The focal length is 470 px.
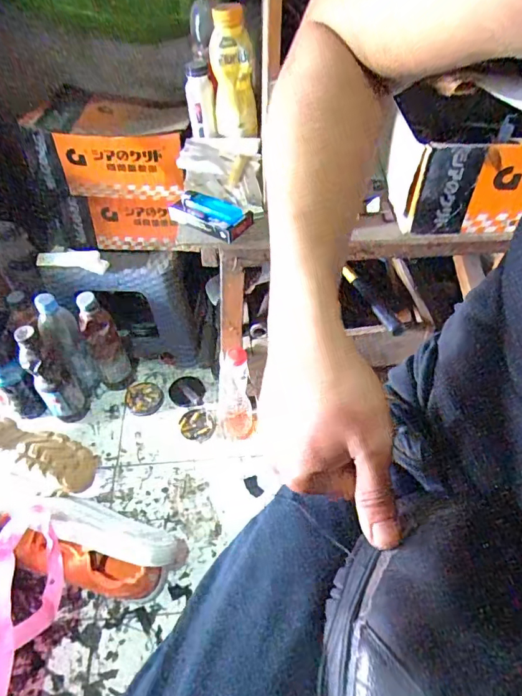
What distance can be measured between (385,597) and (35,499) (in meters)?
0.69

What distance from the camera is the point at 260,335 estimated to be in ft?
2.48

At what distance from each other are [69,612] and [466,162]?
0.81 metres

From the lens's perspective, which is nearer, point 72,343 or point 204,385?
point 72,343

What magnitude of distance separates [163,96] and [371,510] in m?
0.81

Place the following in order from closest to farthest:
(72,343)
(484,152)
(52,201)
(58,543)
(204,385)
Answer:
(484,152) < (58,543) < (52,201) < (72,343) < (204,385)

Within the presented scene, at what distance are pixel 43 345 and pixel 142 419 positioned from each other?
240 mm

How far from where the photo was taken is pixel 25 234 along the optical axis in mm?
830

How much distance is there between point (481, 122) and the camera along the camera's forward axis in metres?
0.58

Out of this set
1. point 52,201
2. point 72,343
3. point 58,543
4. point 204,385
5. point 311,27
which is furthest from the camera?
point 204,385

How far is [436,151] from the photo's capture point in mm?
499

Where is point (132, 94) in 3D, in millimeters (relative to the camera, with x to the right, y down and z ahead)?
(-221, -438, 809)

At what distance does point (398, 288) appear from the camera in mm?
751

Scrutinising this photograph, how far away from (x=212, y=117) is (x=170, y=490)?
0.62 m

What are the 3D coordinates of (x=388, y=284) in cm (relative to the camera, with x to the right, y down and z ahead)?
(20.2, -10.0, 74.4)

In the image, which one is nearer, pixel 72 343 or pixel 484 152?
pixel 484 152

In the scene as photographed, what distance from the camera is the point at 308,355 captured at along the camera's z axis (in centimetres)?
35.4

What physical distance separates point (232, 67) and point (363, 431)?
57.1cm

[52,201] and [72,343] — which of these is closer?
[52,201]

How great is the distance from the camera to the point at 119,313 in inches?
36.18

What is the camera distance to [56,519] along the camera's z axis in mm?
704

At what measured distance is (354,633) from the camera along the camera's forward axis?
0.795ft

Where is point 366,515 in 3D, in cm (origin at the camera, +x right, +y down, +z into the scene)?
(6.1, 9.7, 27.0)
